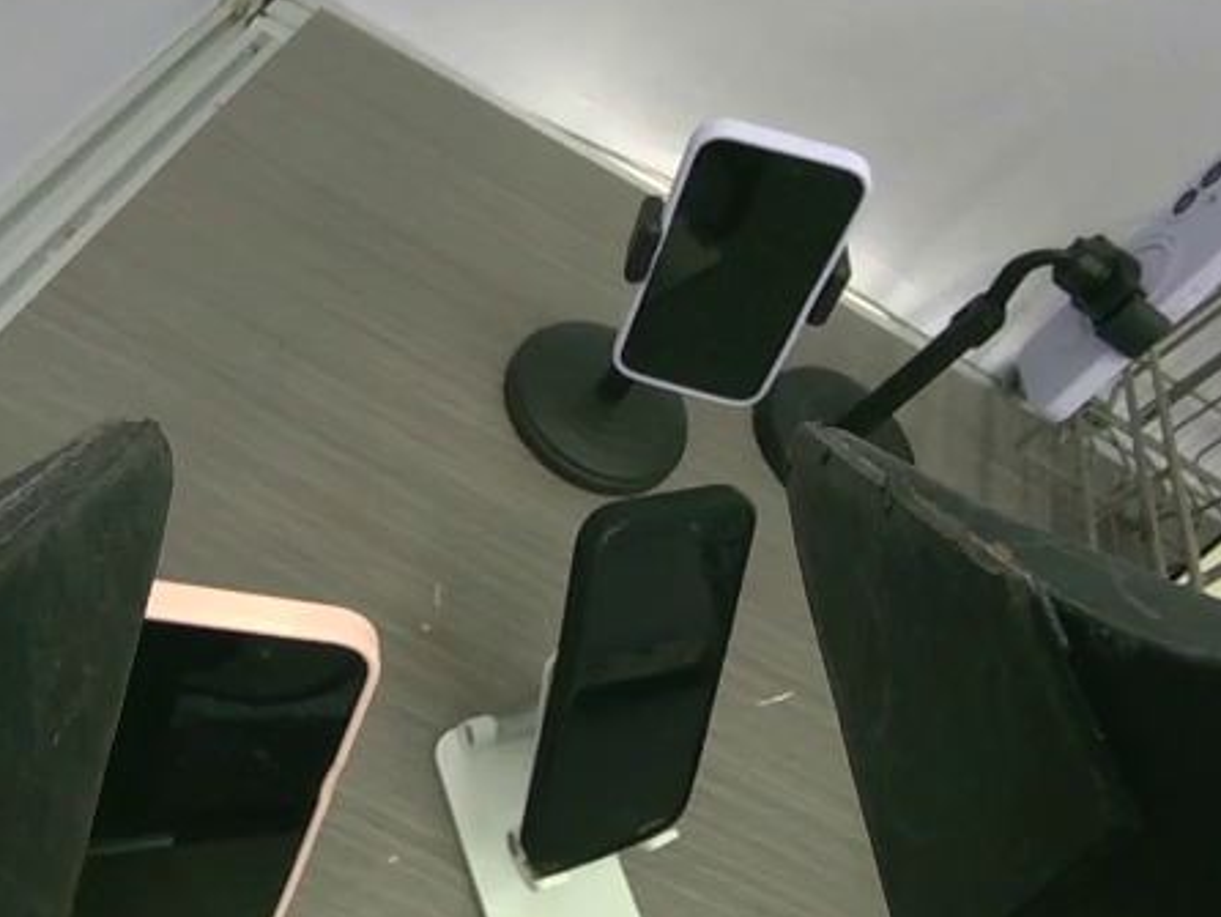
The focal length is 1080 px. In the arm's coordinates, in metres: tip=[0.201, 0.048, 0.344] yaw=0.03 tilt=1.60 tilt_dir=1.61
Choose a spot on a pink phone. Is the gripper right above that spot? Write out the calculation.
Pink phone: pixel (212, 778)
Where the gripper would land: (196, 856)
Error right in the image ≈ -0.004 m
Error up in the image ≈ 0.013 m
Image right, in the arm's axes = (cos(yaw), sin(yaw)) = (cos(0.03), sin(0.03)) = (1.000, 0.030)
Image up, in the arm's axes = (-sin(yaw), cos(yaw)) = (-0.030, 1.000)
Move = error right × image right + error up × image up = -0.004 × (1.000, 0.030) + 0.013 × (-0.030, 1.000) = (-0.004, 0.013) m
Goal = tip + move = (0.201, 0.048) + (-0.004, 0.013) = (0.197, 0.061) m
Distance to move = √((-0.004)² + 0.013²) = 0.014 m
Lined up (within 0.02 m)? 0.014 < 0.02, so yes
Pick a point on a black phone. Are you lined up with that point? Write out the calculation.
Black phone: pixel (641, 674)
Where the gripper would land: (196, 856)
Error right in the image ≈ 0.142 m
Error up in the image ≈ 0.072 m
Image right, in the arm's axes = (cos(yaw), sin(yaw)) = (cos(0.03), sin(0.03)) = (1.000, 0.030)
Image up, in the arm's axes = (-sin(yaw), cos(yaw)) = (-0.030, 1.000)
Move = error right × image right + error up × image up = 0.142 × (1.000, 0.030) + 0.072 × (-0.030, 1.000) = (0.140, 0.076) m
Goal = tip + move = (0.201, 0.048) + (0.140, 0.076) = (0.341, 0.124) m
Distance to move = √(0.140² + 0.076²) = 0.159 m
Lined up (within 0.02 m)? 0.159 ≥ 0.02, so no
